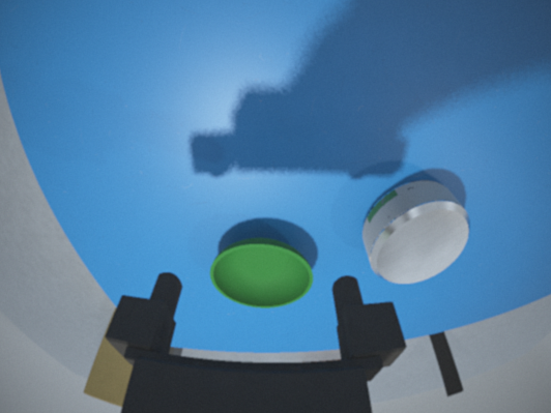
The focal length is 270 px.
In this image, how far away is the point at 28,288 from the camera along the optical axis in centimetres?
167.9

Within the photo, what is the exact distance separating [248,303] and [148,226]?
11.2cm

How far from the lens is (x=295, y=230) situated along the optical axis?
0.695 feet

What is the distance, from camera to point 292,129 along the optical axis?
163mm

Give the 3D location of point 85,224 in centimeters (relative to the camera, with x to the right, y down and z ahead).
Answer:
(-18.4, 1.9, 21.7)

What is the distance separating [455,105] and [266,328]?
303 millimetres

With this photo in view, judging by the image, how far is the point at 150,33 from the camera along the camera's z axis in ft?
0.41

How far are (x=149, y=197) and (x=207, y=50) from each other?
11.9 centimetres

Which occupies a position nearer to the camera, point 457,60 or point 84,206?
point 457,60

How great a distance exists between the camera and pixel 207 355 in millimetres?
1979

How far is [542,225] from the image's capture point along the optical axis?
0.21 meters

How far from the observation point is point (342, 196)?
192 mm

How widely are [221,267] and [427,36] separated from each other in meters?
0.23

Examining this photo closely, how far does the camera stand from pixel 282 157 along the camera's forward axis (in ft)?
0.57

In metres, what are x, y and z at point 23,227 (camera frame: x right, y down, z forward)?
(-1.624, 0.153, 1.201)

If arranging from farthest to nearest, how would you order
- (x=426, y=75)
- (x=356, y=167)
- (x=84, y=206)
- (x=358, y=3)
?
(x=84, y=206)
(x=356, y=167)
(x=426, y=75)
(x=358, y=3)

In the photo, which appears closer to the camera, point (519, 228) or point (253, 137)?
point (253, 137)
